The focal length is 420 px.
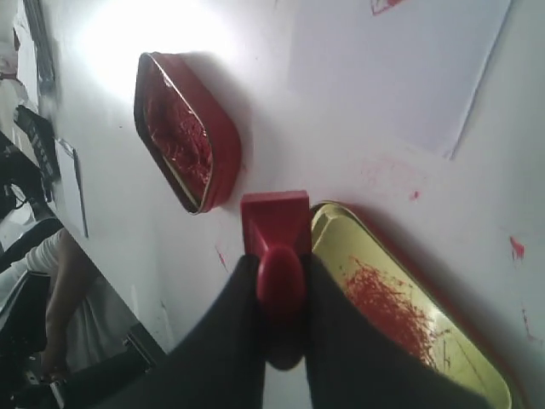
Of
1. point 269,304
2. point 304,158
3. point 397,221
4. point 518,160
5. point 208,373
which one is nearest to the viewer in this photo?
point 208,373

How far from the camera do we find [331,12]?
0.21m

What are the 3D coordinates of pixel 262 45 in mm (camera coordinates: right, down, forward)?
(-5, -86, 258)

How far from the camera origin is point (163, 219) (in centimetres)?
45.4

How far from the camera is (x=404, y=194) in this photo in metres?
0.19

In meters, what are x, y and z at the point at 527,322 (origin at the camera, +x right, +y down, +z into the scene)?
(0.093, 0.050, 0.154)

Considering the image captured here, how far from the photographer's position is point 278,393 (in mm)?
293

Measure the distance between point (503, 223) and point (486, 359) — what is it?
0.05m

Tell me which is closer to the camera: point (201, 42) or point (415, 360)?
point (415, 360)

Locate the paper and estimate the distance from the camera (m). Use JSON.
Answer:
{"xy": [400, 68], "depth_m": 0.182}

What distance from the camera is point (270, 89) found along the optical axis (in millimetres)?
259

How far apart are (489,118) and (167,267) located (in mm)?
392

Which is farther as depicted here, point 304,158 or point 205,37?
point 205,37

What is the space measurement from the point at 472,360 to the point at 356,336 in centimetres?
12.8

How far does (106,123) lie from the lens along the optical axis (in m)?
0.57

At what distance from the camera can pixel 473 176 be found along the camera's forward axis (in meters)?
0.16

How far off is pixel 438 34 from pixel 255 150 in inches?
5.74

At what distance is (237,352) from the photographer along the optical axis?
7.3 cm
